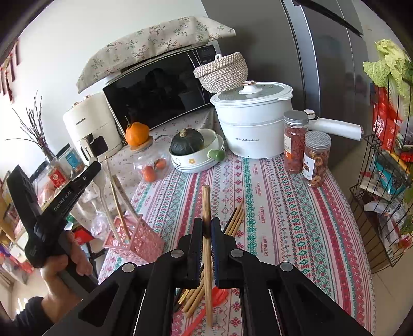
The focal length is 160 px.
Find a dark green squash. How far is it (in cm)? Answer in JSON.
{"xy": [187, 142], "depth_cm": 42.6}
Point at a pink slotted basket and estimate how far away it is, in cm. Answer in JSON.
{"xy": [134, 237], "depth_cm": 23.5}
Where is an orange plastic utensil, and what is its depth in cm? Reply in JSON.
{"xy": [219, 297], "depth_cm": 20.5}
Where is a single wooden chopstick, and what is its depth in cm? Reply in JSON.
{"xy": [206, 207], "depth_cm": 12.9}
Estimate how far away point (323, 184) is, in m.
0.302
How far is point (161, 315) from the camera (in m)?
0.040
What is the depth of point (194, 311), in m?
0.199
